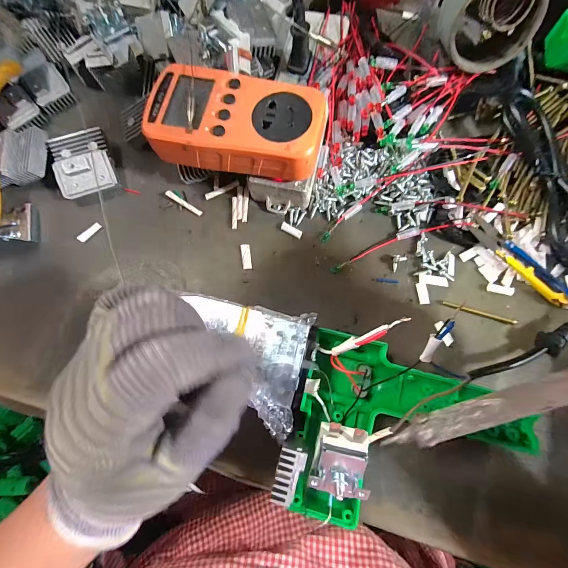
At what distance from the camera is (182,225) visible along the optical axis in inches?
10.40

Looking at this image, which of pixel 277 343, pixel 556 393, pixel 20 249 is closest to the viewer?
pixel 556 393

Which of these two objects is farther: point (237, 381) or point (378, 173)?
point (378, 173)

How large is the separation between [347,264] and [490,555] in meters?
0.227

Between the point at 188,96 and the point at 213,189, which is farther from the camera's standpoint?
the point at 213,189

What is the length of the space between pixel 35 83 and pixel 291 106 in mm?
262

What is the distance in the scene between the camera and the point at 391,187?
265 mm

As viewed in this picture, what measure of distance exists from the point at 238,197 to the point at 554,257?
27.4cm

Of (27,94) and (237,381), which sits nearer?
(237,381)

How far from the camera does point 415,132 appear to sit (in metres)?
0.254

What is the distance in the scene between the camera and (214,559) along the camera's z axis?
0.590 ft

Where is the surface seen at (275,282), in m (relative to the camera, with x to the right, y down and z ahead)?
(-0.007, -0.001, 0.248)

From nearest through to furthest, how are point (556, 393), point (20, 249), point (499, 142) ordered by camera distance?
point (556, 393), point (20, 249), point (499, 142)

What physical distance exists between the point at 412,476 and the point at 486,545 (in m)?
0.062

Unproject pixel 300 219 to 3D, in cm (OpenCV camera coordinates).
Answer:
(1.4, -5.7, 26.1)

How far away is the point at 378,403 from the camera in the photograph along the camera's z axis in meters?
0.212

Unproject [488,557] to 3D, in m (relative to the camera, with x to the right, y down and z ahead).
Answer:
(0.141, 0.188, 0.205)

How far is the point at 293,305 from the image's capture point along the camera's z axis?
0.244 m

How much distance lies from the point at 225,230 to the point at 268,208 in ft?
0.143

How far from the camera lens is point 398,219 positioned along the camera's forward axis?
26.1 centimetres

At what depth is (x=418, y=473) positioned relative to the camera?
0.221 meters

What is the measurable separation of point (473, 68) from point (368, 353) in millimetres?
265

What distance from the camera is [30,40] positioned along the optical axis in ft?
0.932
